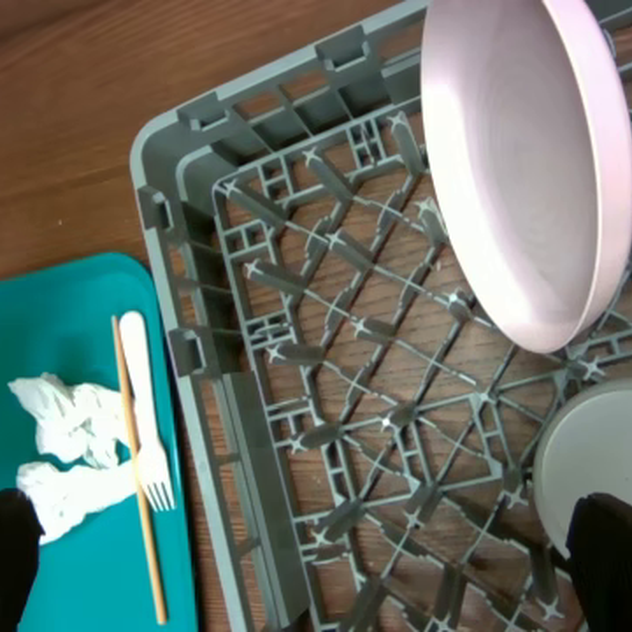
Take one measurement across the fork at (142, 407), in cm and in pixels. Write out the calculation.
Actual span ≈ 15.5 cm
Edges: (127, 313), (160, 509)
Apparent span = √((160 − 127)² + (509 − 313)²) = 199 px
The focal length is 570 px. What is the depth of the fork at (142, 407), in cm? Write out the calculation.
Distance from the camera = focal length × actual span / apparent span = 570 × 15.5 / 199 = 44.4 cm
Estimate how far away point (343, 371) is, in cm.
39.8
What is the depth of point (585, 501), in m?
0.093
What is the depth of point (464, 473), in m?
0.363
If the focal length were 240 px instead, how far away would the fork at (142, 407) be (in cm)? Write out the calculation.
Distance from the camera = focal length × actual span / apparent span = 240 × 15.5 / 199 = 18.7 cm
